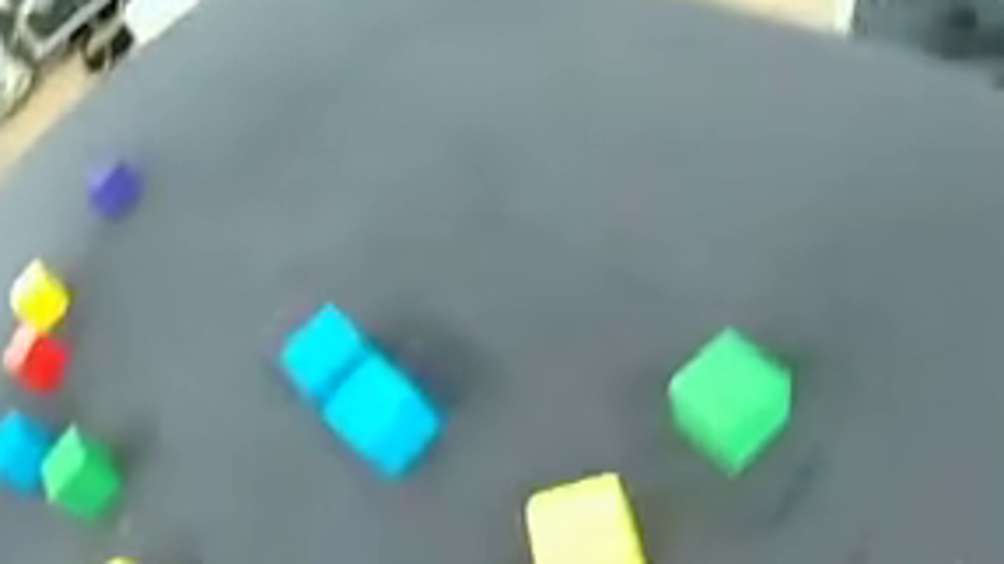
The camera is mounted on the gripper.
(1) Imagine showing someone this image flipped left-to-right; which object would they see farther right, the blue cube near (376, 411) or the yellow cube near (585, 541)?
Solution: the blue cube
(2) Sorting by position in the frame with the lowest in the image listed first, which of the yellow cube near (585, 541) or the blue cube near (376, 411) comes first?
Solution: the yellow cube
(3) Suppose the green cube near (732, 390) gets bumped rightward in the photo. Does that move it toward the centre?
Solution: no
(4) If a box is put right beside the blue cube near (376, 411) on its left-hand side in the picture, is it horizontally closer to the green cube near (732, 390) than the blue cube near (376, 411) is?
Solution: no
